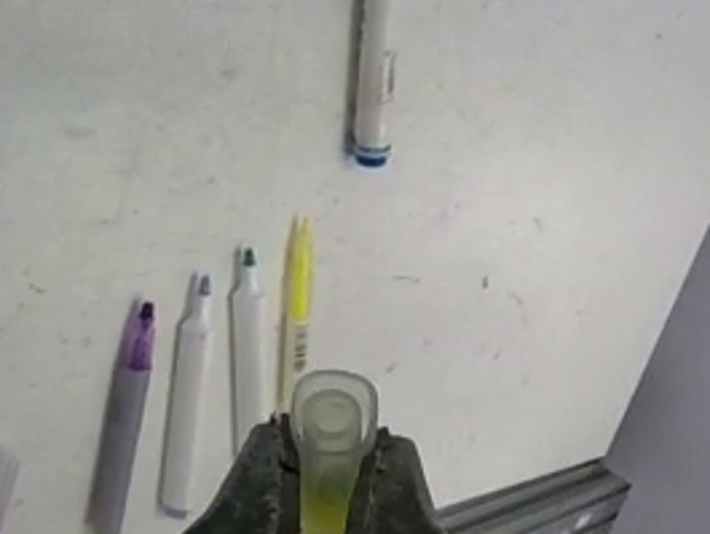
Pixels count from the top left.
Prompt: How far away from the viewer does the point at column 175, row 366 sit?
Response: 40.6 centimetres

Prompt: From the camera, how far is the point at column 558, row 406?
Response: 69.7 centimetres

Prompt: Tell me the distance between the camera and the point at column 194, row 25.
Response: 34.7 centimetres

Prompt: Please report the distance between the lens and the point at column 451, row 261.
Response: 52.2 centimetres

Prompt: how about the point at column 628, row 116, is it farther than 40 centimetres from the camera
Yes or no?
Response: Yes

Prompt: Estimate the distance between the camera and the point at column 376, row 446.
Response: 13.4 centimetres

